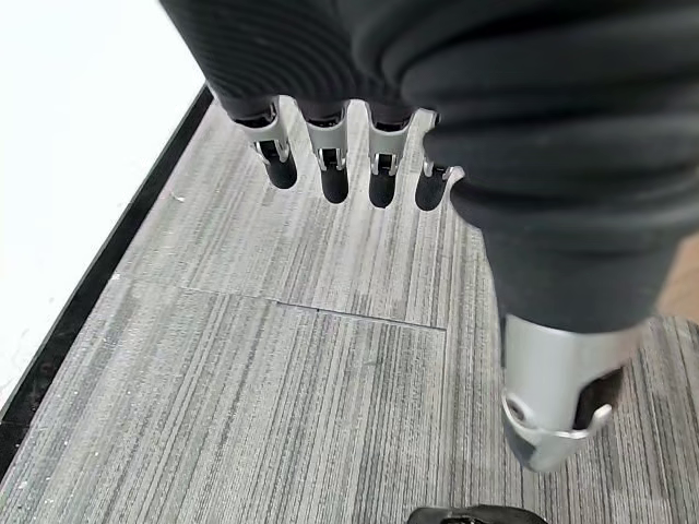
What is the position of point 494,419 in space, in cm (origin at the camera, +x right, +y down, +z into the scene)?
(20.1, 20.1, 49.7)

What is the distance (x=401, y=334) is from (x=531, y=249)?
0.517 meters

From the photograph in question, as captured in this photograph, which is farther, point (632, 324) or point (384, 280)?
point (384, 280)

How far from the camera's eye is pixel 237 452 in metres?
0.497

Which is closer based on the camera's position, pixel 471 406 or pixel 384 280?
pixel 471 406

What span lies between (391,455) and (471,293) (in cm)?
29.5

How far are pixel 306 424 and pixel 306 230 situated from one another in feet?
1.187

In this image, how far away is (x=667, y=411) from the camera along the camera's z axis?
48.7cm

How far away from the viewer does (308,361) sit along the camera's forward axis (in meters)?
0.555

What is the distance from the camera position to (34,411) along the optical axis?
1.746ft

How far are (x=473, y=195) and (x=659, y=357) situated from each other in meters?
0.651

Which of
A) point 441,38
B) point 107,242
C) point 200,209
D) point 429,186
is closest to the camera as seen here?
point 441,38

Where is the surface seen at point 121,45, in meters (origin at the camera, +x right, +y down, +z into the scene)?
(-0.458, -0.463, 0.663)

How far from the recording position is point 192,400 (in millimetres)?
536

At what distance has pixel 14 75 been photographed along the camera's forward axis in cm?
49.2

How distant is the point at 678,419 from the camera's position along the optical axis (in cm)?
48.0

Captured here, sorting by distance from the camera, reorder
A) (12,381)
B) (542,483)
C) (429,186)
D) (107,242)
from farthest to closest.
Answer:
1. (107,242)
2. (12,381)
3. (542,483)
4. (429,186)

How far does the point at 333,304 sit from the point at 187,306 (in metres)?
0.266

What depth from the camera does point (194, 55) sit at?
8.1 centimetres

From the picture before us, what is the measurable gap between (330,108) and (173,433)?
55.6 centimetres

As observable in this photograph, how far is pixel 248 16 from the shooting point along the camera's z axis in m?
0.065

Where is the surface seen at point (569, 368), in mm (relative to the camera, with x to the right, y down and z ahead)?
(44, 18, 70)
